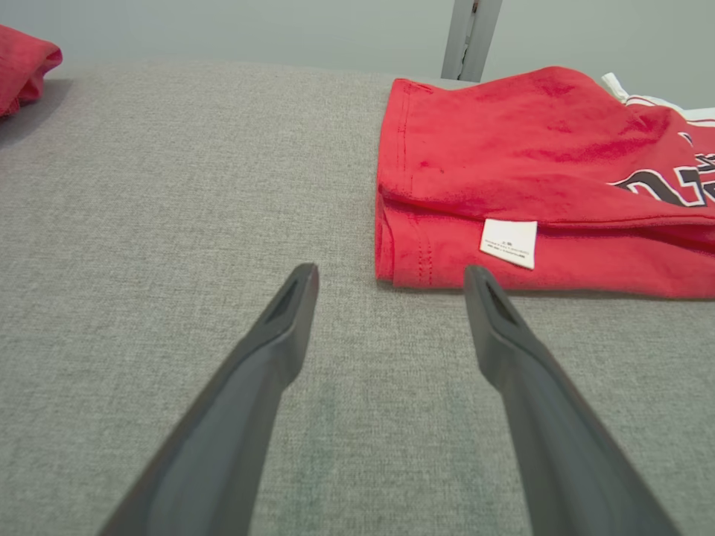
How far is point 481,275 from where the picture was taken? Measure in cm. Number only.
9.4
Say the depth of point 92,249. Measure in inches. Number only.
7.0
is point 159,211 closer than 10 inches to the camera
yes
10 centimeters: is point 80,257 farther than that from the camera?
yes
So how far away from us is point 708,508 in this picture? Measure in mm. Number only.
119
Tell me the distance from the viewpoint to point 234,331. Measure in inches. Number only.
6.0
